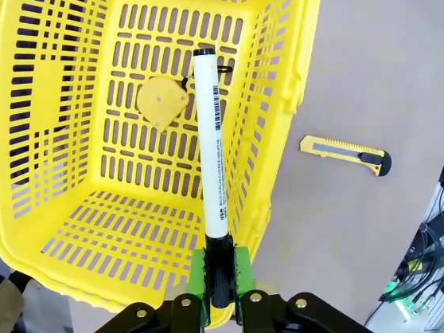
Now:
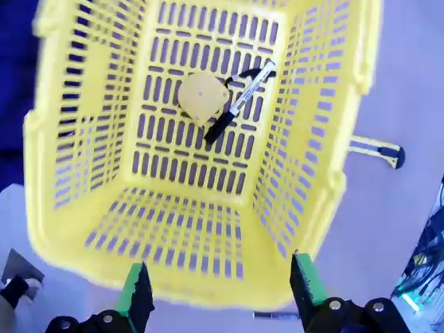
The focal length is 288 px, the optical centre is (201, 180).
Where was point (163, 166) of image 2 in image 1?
[129, 170]
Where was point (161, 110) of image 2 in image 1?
[125, 114]
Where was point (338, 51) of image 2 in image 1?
[276, 58]
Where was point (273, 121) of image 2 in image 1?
[234, 127]
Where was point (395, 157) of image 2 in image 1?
[378, 164]
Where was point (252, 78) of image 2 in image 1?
hidden
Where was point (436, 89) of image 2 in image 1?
[431, 88]
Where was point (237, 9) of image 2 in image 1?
[198, 8]
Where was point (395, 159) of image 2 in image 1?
[379, 166]
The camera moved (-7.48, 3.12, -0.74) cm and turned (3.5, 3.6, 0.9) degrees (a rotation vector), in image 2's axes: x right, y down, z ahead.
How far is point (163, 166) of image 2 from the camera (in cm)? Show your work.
Same point in image 1: (129, 170)
Lens distortion: small
With the camera's turn undone = (129, 170) rotated by (-3.5, -3.6, -0.9) degrees = (109, 189)
Shift in x = 109 - 163 = -54 px
Pixels from centre = 109 - 201 = -92 px
Depth = (focal length * move right - pixels from centre * move ahead) / shift = (288 * (-7.48) - (-92) * (-0.74)) / (-54) = (-2154.24 - 68.08) / (-54) = -2222.32 / (-54) = 41.2 cm
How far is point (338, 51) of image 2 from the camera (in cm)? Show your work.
Same point in image 1: (276, 58)
Lens distortion: too large to triangulate
Estimated depth ~ 20.9 cm
